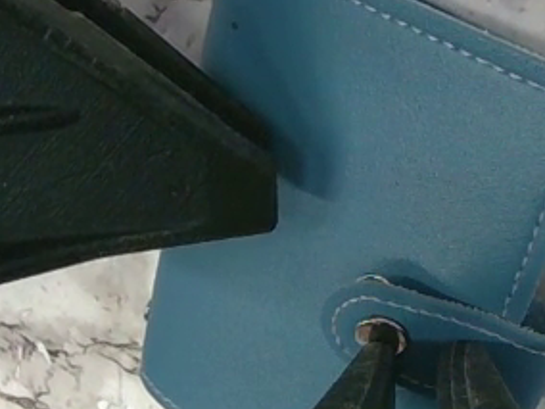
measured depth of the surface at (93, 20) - 14.2 cm.
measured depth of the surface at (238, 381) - 17.4 cm.
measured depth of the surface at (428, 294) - 14.3 cm.
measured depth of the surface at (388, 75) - 13.7 cm.
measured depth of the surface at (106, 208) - 13.7 cm.
